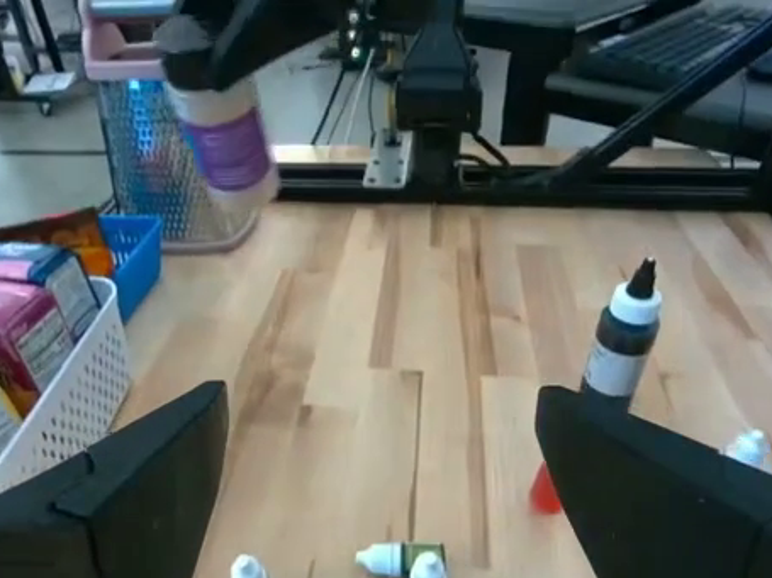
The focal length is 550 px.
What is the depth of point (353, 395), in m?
0.41
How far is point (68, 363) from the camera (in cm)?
32.7
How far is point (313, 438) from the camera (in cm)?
38.5
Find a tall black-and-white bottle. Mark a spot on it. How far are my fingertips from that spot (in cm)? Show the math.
Where the fingertips would meet: pixel (385, 406), depth ≈ 11.0 cm
Tall black-and-white bottle: pixel (621, 339), depth ≈ 34.6 cm
Ahead = object depth - fingertip depth = 34.6 - 11.0 = 23.6 cm
Right of the fingertips ≈ 17.2 cm
Down from the fingertips ≈ -0.1 cm
Straight-line distance = √(ahead² + right² + down²) = √(23.6² + 17.2² + (-0.1)²) = 29.2 cm
